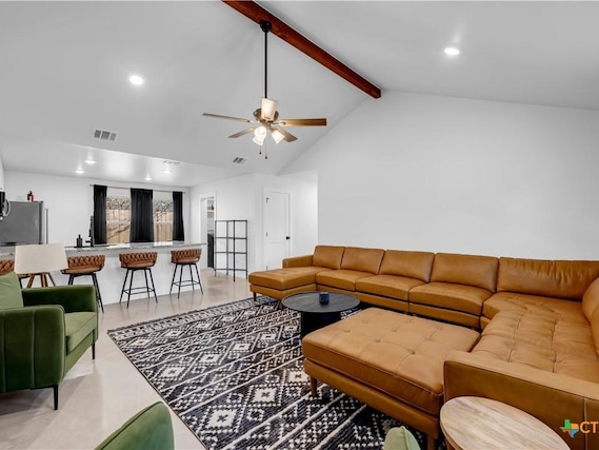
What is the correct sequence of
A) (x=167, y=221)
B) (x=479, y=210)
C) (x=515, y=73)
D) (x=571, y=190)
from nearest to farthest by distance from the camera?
(x=515, y=73) < (x=571, y=190) < (x=479, y=210) < (x=167, y=221)

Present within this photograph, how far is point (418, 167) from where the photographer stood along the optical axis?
4.40m

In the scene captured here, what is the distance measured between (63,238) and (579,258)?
369 inches

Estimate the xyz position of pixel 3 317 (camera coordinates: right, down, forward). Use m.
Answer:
(-1.88, 0.59, 1.97)

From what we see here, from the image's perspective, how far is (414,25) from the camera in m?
2.40

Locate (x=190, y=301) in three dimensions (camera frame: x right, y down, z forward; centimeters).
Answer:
(-174, 123, 479)

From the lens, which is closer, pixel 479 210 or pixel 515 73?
pixel 515 73

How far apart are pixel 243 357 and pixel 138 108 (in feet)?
11.1

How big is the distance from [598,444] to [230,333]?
3.03m

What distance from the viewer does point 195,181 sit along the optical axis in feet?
25.7

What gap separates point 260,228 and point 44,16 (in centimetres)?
458

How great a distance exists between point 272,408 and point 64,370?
148cm

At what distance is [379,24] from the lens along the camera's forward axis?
2.57m

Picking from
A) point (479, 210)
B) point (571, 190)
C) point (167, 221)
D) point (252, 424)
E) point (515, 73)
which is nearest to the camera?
point (252, 424)

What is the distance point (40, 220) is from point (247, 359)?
18.3 feet

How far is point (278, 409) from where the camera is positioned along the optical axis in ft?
6.58

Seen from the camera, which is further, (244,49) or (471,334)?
(244,49)

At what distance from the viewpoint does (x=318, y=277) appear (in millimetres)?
4487

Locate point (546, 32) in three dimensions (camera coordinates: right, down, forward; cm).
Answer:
(166, -129, 188)

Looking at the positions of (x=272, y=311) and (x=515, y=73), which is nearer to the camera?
(x=515, y=73)

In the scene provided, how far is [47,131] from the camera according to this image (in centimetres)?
396

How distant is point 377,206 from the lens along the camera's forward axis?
192 inches

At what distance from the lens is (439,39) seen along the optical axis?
8.12ft
